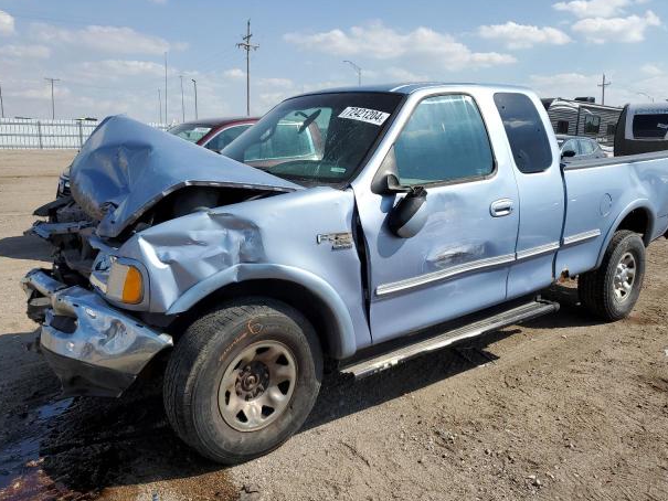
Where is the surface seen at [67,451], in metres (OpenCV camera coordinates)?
(-1.47, 1.11, 3.30)

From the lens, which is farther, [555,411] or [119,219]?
[555,411]

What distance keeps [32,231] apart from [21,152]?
4192 centimetres

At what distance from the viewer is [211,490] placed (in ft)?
9.61

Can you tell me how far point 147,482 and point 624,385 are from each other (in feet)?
10.5

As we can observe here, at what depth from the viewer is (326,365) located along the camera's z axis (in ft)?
12.4

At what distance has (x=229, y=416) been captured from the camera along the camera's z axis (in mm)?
3014

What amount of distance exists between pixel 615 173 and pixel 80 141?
5177 cm

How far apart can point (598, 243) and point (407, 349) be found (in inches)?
94.5

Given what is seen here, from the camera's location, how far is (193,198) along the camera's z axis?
312cm

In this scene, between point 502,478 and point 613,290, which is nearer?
point 502,478

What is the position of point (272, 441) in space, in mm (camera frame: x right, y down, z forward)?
(-329, 1021, 3177)

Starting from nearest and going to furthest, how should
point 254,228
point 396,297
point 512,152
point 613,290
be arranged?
point 254,228
point 396,297
point 512,152
point 613,290

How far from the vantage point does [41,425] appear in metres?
3.61

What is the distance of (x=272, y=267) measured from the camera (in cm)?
301

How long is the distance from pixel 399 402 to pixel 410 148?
5.39 ft

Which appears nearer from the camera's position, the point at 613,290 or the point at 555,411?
the point at 555,411

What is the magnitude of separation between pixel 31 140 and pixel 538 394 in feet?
168

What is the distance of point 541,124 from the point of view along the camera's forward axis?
4.67 metres

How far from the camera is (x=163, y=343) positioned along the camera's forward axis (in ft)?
9.25

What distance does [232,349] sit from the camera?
9.61ft

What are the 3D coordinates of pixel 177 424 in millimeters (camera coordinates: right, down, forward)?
(-759, 842, 2891)

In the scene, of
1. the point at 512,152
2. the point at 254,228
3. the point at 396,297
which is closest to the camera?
the point at 254,228
